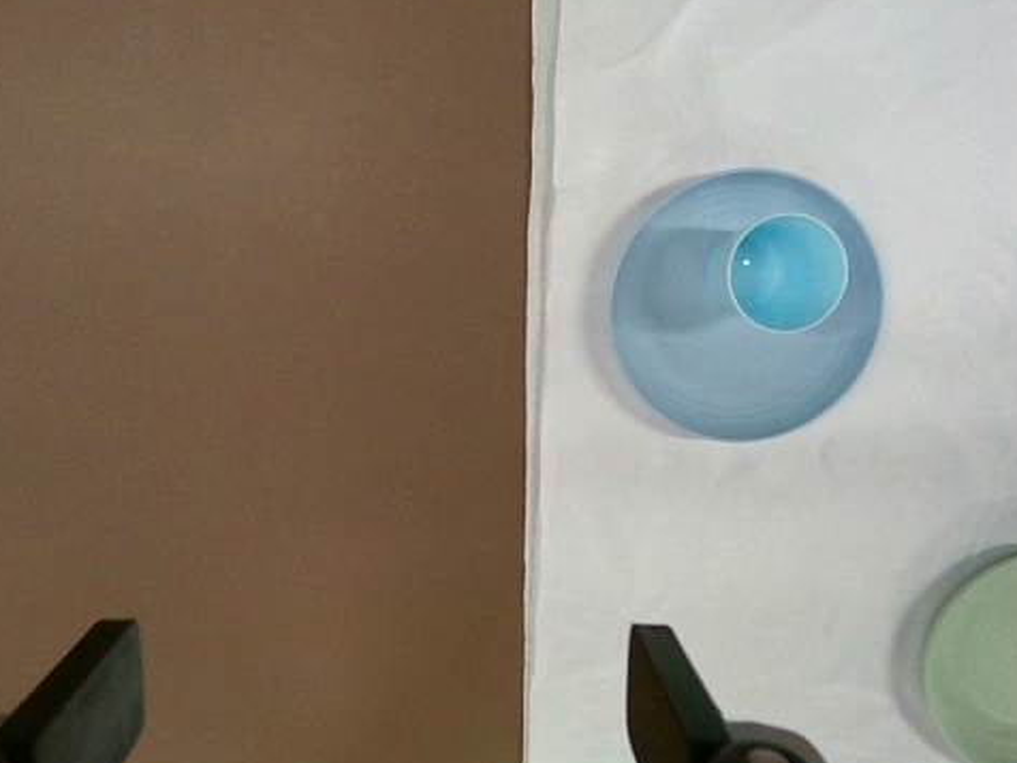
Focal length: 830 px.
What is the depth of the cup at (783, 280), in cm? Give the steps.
Actual span ≈ 8.5 cm
Opposite edges: (755, 223), (807, 328)
Span in pixels = √((807 − 755)² + (328 − 223)²) = 117 px
Distance = focal length × actual span / span in pixels = 830 × 8.5 / 117 = 60.3 cm
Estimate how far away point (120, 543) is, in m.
0.667
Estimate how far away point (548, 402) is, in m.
0.633
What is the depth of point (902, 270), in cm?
60.5
